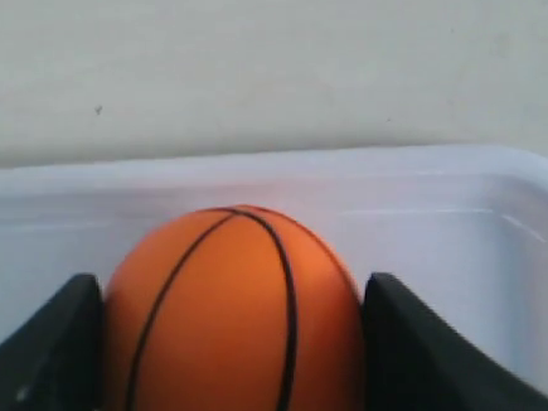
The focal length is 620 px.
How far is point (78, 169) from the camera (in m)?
0.157
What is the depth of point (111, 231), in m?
0.160
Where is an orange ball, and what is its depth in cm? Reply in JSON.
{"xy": [233, 342], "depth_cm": 9.7}
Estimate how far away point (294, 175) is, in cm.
15.5
